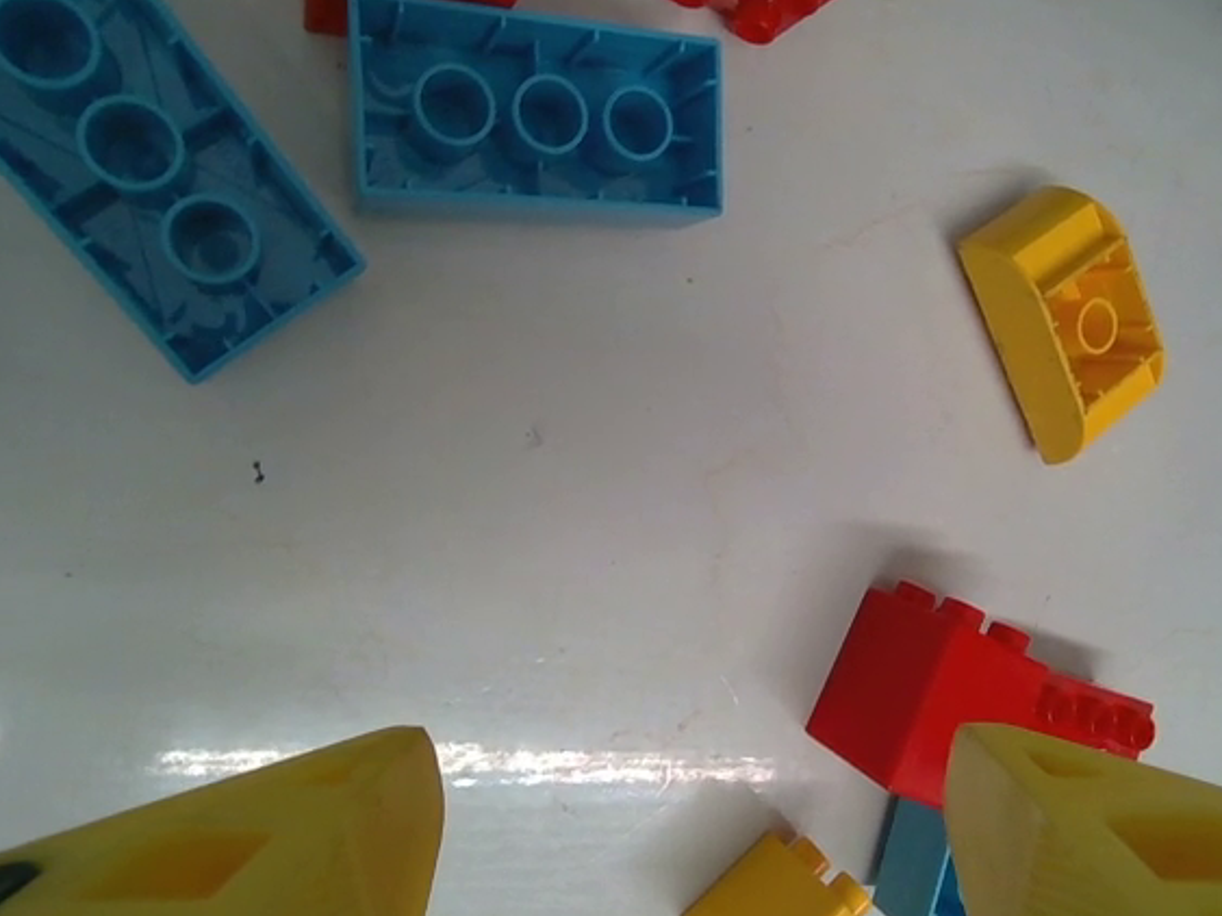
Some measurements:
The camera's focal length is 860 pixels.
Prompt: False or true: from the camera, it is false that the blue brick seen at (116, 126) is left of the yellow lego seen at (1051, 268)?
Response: False

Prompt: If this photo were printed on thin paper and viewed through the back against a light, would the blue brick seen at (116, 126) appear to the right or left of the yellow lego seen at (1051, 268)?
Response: Right

